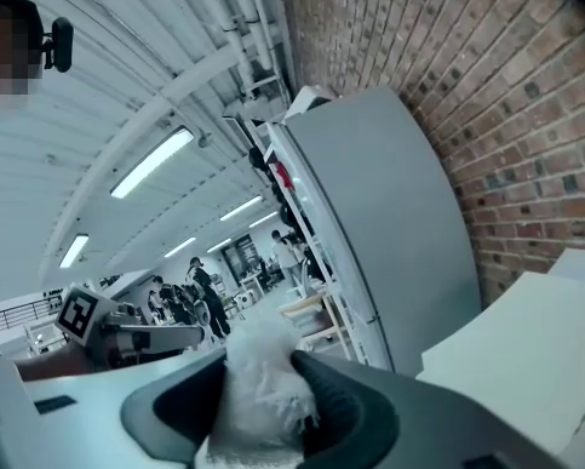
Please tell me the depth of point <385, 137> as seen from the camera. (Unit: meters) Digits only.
0.65
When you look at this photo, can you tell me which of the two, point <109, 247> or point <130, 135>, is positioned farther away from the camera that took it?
point <109, 247>
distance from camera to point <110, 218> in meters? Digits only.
2.17
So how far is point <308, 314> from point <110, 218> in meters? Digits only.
3.40
